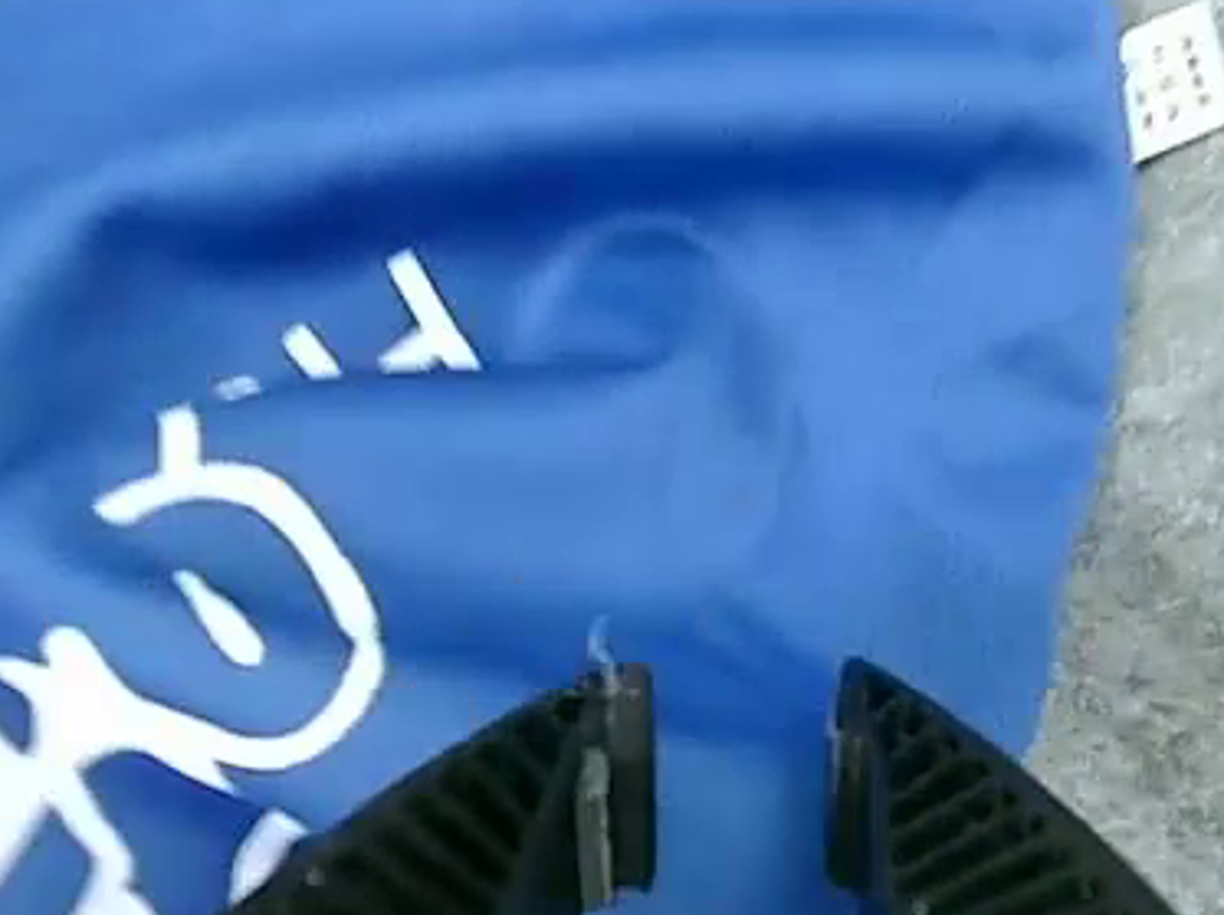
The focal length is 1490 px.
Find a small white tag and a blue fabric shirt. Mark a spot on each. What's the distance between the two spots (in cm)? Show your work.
Small white tag: pixel (1179, 90), depth ≈ 15.9 cm
Blue fabric shirt: pixel (552, 204), depth ≈ 15.0 cm
Difference in the image plane ≈ 6.7 cm
Depth difference = 15.9 − 15.0 = 0.9 cm
Total distance = √(difference in the image plane² + depth difference²) = √(6.7² + 0.9²) = 6.8 cm
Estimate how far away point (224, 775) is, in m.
0.13
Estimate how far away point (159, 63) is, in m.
0.15
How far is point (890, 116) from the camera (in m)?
0.15
